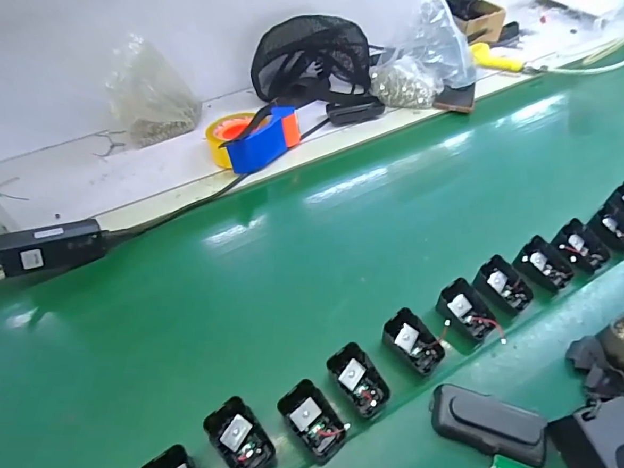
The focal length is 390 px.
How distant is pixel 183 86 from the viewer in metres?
0.737

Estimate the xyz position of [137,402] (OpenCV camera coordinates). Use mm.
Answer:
(-253, 244, 572)

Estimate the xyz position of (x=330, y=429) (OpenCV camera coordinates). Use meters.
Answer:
(0.019, 0.198, 0.398)

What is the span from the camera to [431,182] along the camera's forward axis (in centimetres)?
71.3

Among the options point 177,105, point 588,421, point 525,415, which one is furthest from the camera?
point 177,105

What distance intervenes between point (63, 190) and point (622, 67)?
115.5 centimetres

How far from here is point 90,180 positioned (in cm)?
67.3

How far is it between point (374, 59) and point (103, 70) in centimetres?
53.8

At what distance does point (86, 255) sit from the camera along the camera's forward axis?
55.0cm

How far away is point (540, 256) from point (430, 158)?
0.291m

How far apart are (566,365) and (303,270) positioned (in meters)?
0.430

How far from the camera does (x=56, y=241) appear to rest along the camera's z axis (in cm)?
50.9

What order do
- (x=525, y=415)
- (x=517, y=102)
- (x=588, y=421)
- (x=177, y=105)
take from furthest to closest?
(x=517, y=102)
(x=177, y=105)
(x=525, y=415)
(x=588, y=421)

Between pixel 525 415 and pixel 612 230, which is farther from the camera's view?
pixel 612 230

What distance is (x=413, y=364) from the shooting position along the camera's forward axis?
429 millimetres

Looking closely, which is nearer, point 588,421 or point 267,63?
point 588,421

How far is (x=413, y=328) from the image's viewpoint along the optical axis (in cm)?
45.7

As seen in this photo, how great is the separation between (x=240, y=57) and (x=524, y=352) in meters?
0.799

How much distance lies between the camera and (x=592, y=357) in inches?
16.83

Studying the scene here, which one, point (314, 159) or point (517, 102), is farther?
point (517, 102)

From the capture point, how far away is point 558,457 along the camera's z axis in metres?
0.379

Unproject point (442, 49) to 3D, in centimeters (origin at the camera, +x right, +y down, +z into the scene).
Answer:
(24.3, -34.2, 73.0)

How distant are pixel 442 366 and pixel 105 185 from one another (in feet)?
1.927
